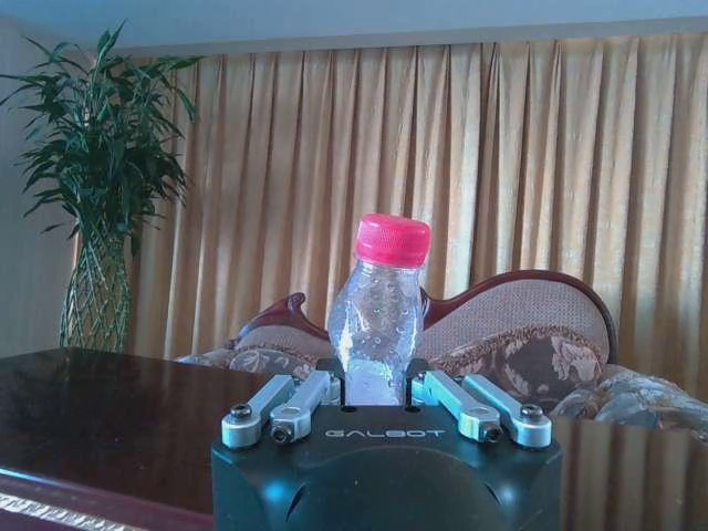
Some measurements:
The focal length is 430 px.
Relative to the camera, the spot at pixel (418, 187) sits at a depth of 8 ft.
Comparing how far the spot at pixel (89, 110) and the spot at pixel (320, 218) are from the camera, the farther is the spot at pixel (320, 218).
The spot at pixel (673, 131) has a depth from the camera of 7 ft.
